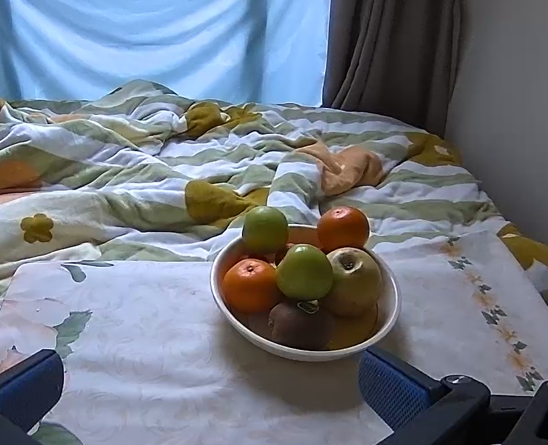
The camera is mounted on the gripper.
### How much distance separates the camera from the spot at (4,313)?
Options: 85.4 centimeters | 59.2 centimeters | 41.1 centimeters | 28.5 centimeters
41.1 centimeters

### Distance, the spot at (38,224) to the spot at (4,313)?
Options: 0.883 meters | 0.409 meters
0.409 meters

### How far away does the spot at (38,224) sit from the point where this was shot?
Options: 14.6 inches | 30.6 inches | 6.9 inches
30.6 inches

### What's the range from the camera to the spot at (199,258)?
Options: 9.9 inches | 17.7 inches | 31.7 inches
31.7 inches

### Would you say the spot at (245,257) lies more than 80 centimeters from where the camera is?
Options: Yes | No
No

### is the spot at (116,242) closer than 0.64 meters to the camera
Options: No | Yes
No

